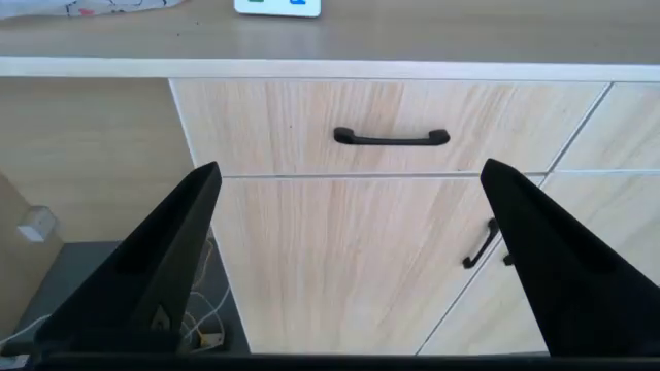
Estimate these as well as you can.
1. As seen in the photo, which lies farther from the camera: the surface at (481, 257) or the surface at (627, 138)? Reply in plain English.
For the surface at (481, 257) versus the surface at (627, 138), the deeper object is the surface at (481, 257).
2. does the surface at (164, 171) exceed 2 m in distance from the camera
No.
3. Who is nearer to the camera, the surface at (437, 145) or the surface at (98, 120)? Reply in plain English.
Measured from the camera, the closer of the surface at (437, 145) and the surface at (98, 120) is the surface at (437, 145).
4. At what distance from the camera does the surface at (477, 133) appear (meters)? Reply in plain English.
From the viewpoint of this photo, the surface at (477, 133) is 0.372 m away.
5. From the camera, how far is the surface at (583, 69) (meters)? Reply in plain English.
The surface at (583, 69) sits 0.333 m from the camera.
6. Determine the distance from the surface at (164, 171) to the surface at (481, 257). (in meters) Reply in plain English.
The segment joining the surface at (164, 171) and the surface at (481, 257) has a length of 0.970 m.
